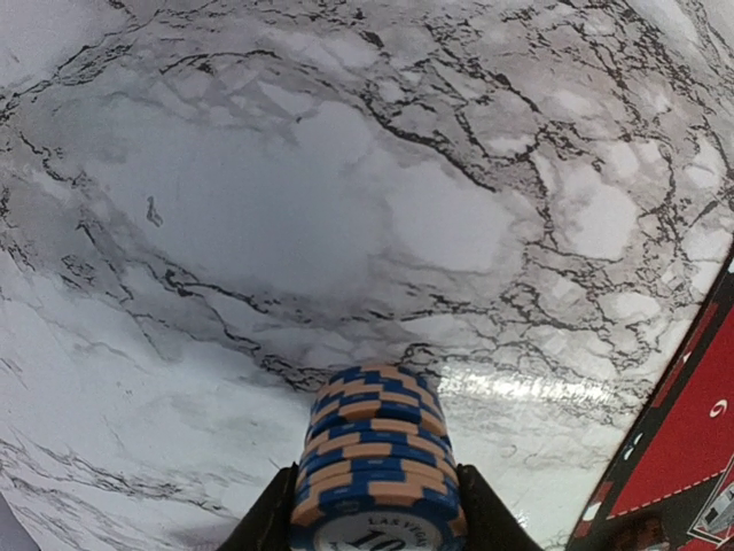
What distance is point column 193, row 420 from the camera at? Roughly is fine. 0.12 m.
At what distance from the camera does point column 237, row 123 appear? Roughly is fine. 0.08 m.
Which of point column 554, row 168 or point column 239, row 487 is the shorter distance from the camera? Point column 554, row 168.
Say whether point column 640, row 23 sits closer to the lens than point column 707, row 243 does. Yes.
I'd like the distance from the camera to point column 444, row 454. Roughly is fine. 0.08 m.
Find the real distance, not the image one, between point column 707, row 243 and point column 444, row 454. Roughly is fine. 0.11 m.
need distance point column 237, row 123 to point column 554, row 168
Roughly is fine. 0.08 m.
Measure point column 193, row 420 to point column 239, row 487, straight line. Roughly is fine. 0.04 m.
